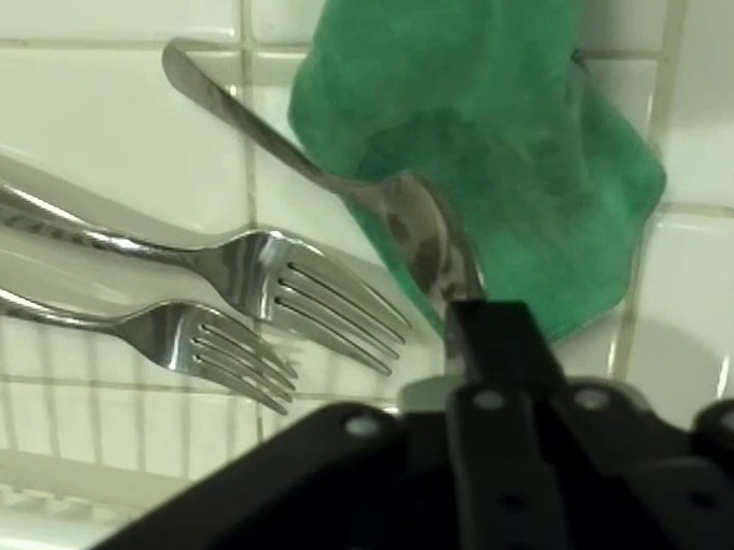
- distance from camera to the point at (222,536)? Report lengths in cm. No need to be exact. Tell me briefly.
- Close to 10 centimeters.
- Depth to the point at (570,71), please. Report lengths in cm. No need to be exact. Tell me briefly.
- Estimated at 21 centimeters.
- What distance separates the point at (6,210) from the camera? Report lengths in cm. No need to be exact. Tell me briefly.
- Somewhere near 27 centimeters.
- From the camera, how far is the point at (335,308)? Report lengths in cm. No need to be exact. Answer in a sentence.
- The depth is 27 centimeters.
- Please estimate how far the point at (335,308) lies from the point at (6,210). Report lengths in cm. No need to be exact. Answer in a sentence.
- It comes to 10 centimeters.
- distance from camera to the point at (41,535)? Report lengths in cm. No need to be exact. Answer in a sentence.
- The depth is 18 centimeters.
